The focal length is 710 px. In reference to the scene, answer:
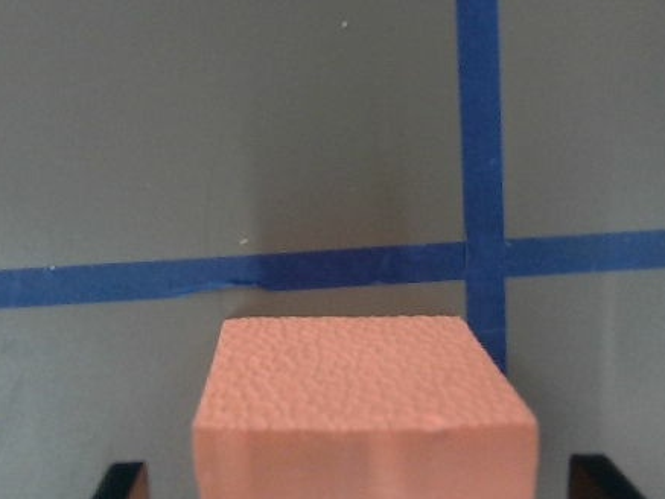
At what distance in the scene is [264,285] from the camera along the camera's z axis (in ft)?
0.588

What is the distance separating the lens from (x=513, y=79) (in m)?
0.173

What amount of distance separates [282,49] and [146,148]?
0.135 ft

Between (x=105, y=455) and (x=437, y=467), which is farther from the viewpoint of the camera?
(x=105, y=455)

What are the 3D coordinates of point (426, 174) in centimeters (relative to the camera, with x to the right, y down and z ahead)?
(2.3, -1.9, 17.6)

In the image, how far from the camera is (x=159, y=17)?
6.52 inches

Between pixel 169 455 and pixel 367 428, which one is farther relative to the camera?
pixel 169 455

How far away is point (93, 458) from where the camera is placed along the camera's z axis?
0.610 ft

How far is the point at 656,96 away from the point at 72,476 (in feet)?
0.584

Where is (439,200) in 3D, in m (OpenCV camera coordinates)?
(0.027, -0.012, 0.178)

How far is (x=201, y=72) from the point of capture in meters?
0.169

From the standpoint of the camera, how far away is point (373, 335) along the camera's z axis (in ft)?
0.556

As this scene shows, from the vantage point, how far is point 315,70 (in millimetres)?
170

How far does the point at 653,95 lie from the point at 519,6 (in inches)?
1.57

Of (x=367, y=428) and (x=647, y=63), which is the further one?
(x=647, y=63)

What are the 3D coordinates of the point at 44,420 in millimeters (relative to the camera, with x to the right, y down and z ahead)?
(-75, 45, 183)

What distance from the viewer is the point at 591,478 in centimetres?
13.4

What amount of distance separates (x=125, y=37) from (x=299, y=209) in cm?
5.9

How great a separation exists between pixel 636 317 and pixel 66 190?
0.487 feet

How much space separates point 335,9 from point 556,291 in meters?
0.090

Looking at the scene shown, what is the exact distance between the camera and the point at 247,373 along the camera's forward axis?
0.147m
